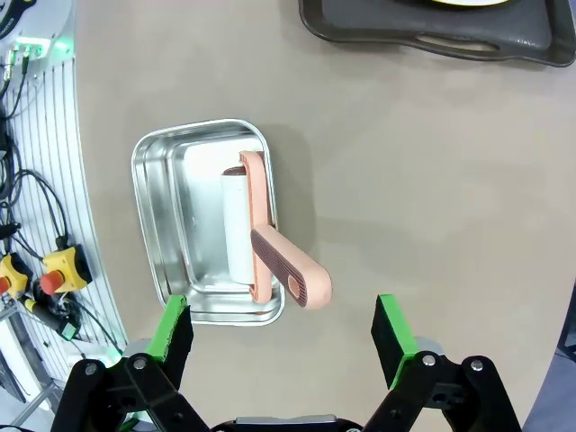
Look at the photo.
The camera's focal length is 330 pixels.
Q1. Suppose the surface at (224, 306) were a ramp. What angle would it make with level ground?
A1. 86 deg

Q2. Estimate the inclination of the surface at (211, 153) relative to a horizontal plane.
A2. 1 deg

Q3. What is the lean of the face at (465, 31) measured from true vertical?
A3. 89 deg

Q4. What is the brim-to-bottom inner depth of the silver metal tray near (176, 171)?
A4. 5.6 cm

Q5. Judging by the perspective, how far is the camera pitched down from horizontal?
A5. 74 deg

